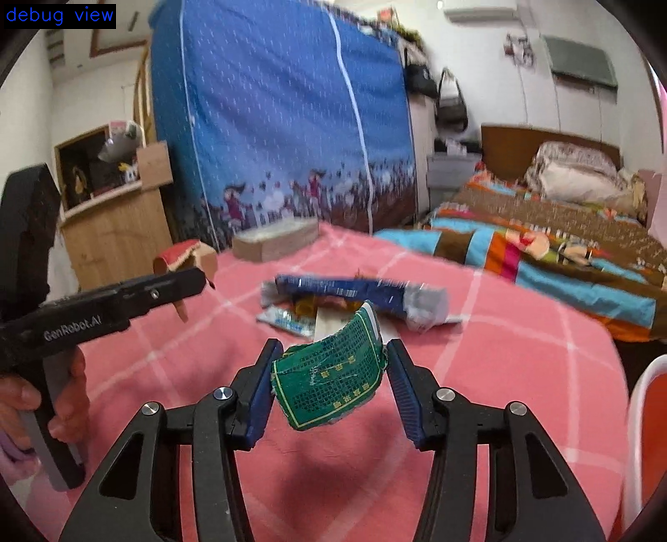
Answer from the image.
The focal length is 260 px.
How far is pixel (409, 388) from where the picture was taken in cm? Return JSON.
{"value_cm": 8}
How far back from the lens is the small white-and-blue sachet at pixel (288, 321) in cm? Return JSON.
{"value_cm": 22}
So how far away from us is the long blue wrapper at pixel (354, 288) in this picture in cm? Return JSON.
{"value_cm": 20}
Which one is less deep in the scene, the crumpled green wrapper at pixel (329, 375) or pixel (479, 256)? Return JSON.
{"value": "crumpled green wrapper at pixel (329, 375)"}
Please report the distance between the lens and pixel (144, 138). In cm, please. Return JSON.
{"value_cm": 100}
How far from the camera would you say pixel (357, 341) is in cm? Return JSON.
{"value_cm": 10}
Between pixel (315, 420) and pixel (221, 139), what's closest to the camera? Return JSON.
{"value": "pixel (315, 420)"}
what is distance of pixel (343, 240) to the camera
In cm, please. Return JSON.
{"value_cm": 39}
